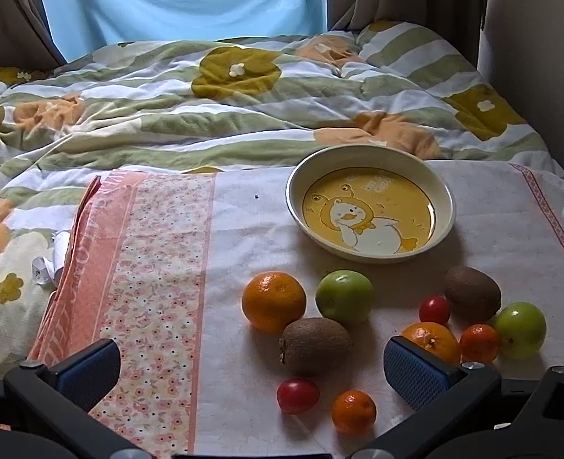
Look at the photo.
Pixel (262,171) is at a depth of 57.6 cm.
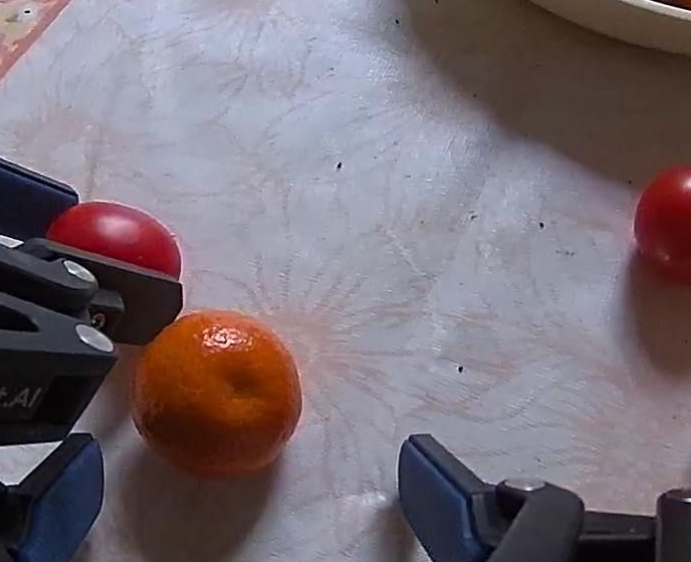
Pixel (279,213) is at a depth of 20.8 cm.
